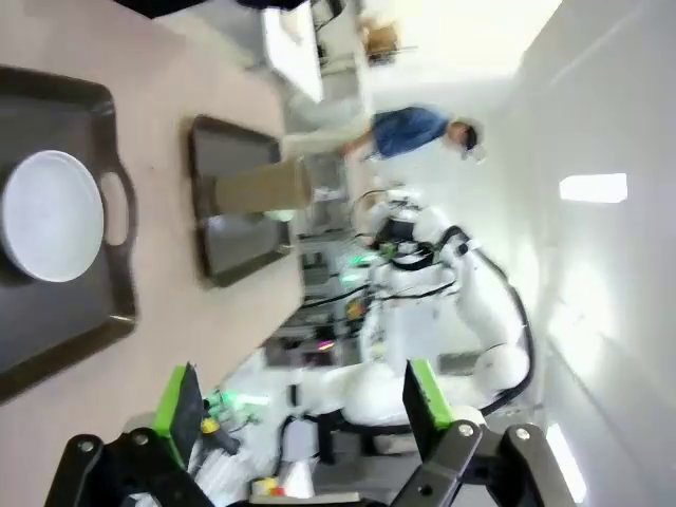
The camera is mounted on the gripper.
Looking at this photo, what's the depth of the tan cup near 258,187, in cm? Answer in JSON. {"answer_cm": 59.8}
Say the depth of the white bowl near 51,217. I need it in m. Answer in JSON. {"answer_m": 0.291}
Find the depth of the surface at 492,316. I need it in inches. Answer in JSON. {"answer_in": 34.2}
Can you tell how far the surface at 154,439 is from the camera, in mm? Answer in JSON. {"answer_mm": 94}
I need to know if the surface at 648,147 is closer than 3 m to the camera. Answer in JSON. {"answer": true}
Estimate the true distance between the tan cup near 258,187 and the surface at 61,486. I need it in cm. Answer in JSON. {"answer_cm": 56.1}
